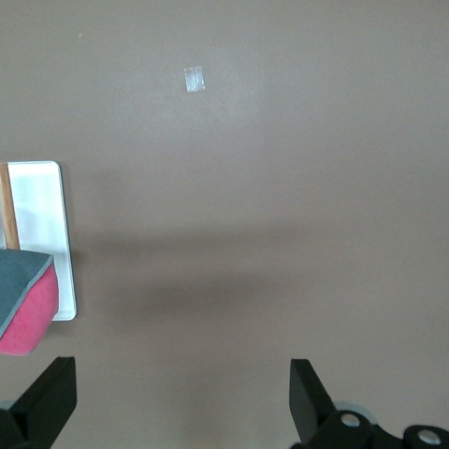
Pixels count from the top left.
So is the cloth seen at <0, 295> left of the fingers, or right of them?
left
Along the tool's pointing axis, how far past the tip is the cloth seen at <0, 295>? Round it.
0.26 meters
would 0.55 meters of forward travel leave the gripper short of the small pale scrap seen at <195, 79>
no
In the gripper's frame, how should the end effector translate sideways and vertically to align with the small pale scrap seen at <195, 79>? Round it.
0.01 meters to the left, 0.24 meters up
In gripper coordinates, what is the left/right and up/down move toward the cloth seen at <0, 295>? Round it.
0.23 meters to the left, 0.04 meters down
